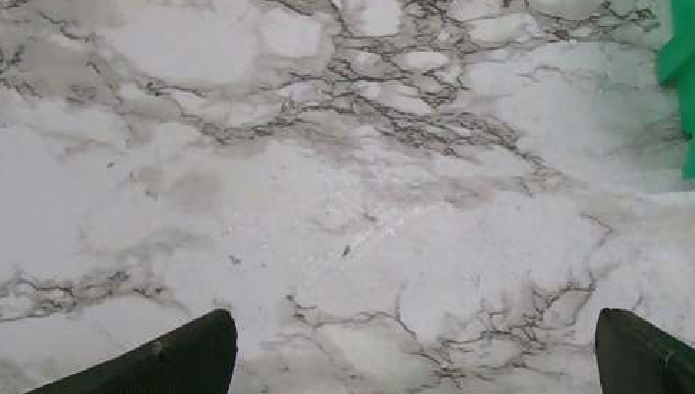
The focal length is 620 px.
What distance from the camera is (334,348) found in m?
0.301

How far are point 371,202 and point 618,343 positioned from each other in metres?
0.190

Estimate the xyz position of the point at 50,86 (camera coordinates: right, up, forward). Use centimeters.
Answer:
(-14.7, 5.5, 34.5)

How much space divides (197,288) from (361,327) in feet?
0.275

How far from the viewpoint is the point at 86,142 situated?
0.338 m

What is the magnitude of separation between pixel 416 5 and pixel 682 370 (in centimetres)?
25.4

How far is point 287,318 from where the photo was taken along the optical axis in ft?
1.009

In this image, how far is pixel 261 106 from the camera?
0.323 metres

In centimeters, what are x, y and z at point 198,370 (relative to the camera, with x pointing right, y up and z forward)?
(-2.9, -3.5, 12.8)

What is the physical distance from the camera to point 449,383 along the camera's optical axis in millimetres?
288

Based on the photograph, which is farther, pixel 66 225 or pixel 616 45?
pixel 66 225

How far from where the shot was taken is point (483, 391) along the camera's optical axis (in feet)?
0.934

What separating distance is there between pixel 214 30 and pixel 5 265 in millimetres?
158

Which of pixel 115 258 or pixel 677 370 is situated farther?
pixel 115 258

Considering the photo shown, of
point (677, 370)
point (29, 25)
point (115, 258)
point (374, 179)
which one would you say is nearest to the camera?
point (677, 370)

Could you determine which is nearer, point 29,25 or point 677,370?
point 677,370

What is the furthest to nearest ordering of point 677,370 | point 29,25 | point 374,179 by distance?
point 29,25
point 374,179
point 677,370

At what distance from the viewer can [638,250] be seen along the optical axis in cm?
27.8

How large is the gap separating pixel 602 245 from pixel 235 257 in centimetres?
17.9

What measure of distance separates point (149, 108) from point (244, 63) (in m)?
0.053

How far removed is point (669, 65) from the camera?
0.266 metres

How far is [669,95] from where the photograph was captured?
283 millimetres

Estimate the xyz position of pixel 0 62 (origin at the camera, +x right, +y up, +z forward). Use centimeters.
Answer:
(-17.4, 6.7, 35.2)
